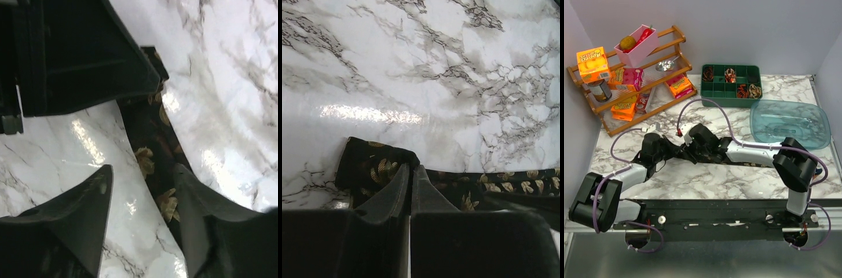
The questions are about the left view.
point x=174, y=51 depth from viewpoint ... 7.7 inches
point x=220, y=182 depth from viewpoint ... 7.8 inches
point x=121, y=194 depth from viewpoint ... 8.2 inches
